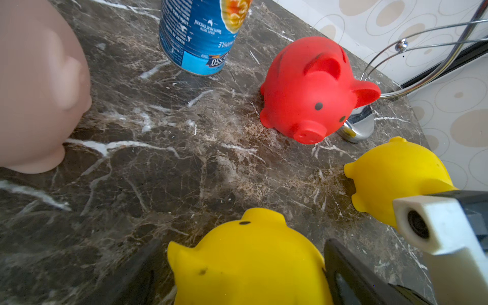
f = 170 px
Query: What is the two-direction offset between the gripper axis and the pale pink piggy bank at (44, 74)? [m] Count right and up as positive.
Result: [-0.091, +0.083]
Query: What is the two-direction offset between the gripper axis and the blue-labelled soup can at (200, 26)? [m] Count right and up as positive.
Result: [-0.039, +0.115]
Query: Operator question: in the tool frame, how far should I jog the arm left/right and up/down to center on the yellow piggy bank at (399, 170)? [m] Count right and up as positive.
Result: [+0.199, -0.029]
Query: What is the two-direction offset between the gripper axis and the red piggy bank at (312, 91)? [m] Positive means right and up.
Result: [+0.069, +0.062]
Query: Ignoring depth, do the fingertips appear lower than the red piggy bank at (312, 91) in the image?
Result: yes
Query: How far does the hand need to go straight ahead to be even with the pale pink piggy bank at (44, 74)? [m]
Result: 0.023
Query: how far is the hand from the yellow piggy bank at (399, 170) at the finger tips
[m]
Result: 0.234
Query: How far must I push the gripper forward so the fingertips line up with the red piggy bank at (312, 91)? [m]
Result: 0.110
